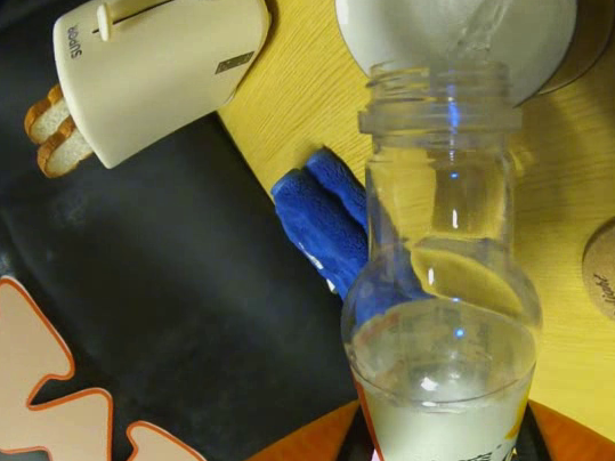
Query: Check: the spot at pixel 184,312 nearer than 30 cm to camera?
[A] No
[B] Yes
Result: A
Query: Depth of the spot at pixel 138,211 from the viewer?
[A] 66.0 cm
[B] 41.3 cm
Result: B
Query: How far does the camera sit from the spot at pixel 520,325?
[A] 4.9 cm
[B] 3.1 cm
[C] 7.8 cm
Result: C
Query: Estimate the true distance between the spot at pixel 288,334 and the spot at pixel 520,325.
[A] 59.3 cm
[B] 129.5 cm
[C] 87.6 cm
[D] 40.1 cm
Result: D
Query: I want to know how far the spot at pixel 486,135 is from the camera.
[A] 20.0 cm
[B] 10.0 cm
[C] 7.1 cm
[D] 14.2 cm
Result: C
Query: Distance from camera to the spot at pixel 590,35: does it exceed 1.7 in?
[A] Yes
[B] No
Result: A
